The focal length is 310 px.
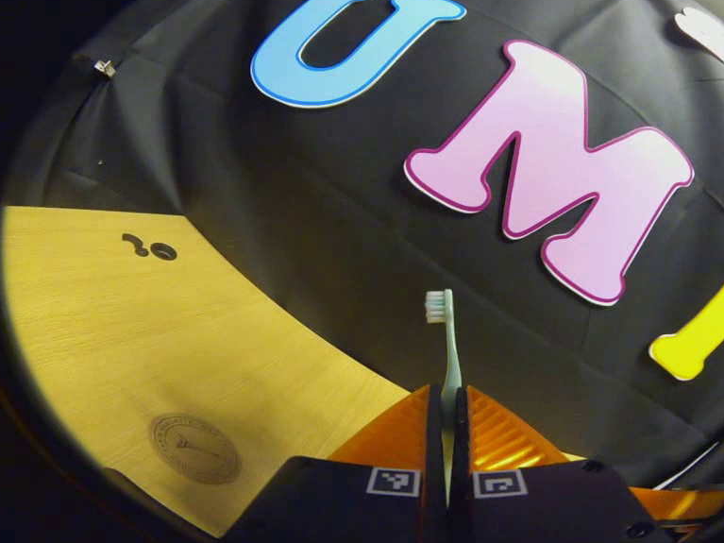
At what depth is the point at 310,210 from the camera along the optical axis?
446 mm

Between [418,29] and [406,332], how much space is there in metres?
0.518

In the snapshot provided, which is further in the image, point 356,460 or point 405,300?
point 405,300

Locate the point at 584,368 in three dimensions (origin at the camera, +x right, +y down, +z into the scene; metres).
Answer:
(0.329, 0.183, 0.352)

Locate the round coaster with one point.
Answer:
(194, 449)

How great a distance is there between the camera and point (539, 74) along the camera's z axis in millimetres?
265

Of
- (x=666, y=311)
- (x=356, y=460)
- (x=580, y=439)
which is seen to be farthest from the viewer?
(x=580, y=439)

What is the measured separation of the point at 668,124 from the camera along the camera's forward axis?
0.212 meters

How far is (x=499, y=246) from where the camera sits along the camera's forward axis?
0.351 meters

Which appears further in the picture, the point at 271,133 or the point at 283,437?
the point at 271,133

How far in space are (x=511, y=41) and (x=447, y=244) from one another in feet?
1.145

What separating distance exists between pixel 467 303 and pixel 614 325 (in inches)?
9.08

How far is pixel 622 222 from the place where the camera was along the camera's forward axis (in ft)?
0.916

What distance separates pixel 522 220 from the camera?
32.7 centimetres

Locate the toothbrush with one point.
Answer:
(453,366)

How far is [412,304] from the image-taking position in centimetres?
42.7

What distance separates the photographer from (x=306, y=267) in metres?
0.490

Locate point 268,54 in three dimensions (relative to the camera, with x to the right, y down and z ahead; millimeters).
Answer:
(-201, -401, 374)

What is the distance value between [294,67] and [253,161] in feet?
0.611
